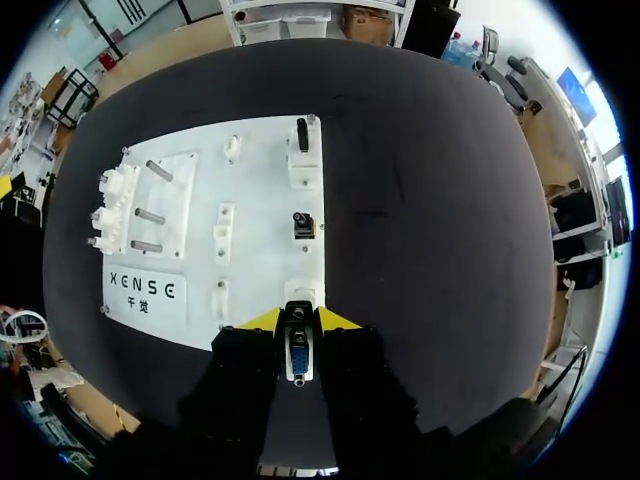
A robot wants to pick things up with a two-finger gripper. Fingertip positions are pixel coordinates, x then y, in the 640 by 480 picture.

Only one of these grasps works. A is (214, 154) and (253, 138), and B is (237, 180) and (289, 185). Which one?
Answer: A

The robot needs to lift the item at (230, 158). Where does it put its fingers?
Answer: [[220, 148], [248, 149]]

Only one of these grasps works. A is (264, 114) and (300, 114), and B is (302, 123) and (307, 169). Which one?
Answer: B

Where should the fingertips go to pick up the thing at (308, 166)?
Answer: [[283, 146], [323, 148]]

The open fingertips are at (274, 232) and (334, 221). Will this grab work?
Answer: Yes

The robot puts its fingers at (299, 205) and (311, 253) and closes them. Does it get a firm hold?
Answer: Yes

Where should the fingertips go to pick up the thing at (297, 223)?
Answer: [[283, 232], [326, 226]]

